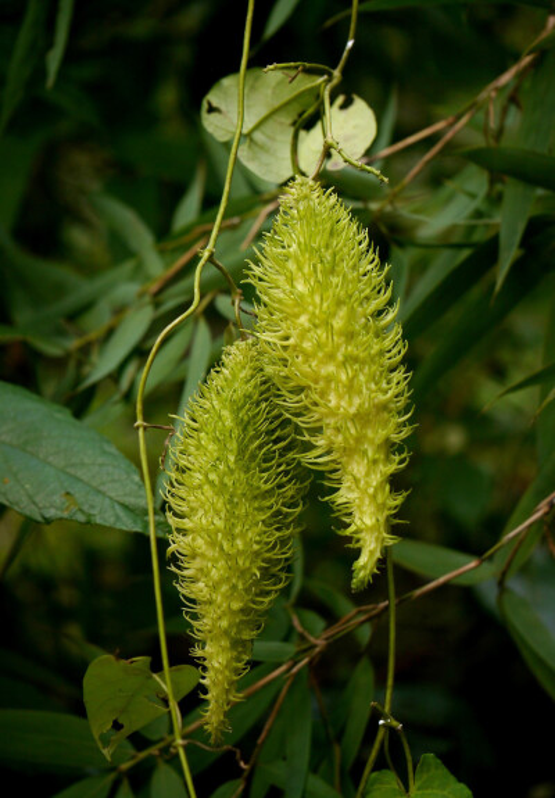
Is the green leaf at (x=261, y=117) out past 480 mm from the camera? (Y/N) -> N
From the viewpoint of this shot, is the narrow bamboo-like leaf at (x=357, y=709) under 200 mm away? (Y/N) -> N
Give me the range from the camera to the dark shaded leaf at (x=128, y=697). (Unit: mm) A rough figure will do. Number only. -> 274
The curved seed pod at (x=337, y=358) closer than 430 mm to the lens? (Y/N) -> Y
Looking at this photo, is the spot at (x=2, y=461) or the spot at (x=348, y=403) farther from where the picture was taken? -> spot at (x=2, y=461)
